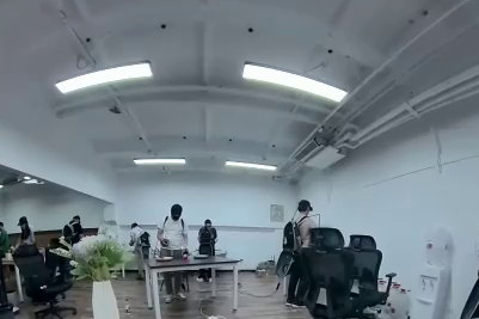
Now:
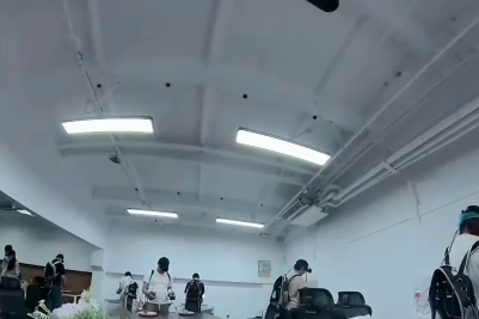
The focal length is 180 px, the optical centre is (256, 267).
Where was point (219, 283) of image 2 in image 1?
[231, 229]
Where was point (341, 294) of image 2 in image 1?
[352, 237]
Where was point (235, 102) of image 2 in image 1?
[240, 36]
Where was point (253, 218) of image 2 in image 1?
[265, 159]
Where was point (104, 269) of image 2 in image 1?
[117, 222]
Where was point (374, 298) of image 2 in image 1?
[385, 243]
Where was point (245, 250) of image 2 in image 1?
[257, 193]
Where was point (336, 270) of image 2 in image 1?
[350, 213]
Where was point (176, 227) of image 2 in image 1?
[185, 174]
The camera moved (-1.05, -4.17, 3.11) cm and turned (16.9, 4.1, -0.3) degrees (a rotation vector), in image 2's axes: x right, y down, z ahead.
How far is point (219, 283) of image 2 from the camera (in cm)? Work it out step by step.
In image 1: (231, 229)
Lens distortion: small
Corrected for the turn = (231, 229) rotated by (-16.9, -4.1, 0.3) degrees = (218, 282)
Disparity in x = 218 - 219 = -1 px, too small to triangulate
Estimated depth ~ 353.4 cm
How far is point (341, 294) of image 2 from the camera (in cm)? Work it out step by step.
In image 1: (352, 237)
Lens distortion: too large to triangulate
Estimated depth ~ 126.1 cm
